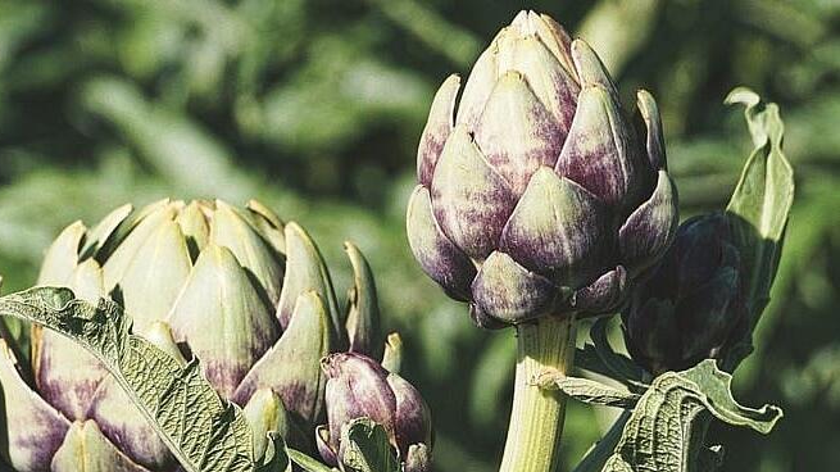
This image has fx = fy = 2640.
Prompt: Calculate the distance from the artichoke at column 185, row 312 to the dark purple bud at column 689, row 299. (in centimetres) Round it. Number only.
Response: 14

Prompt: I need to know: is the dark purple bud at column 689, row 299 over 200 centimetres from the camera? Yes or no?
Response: No.

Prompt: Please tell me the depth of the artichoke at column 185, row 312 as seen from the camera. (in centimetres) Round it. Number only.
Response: 71

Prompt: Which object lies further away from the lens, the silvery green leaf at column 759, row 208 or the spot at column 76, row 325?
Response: silvery green leaf at column 759, row 208

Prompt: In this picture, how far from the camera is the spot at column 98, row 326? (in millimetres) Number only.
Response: 675

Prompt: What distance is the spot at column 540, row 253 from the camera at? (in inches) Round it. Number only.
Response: 27

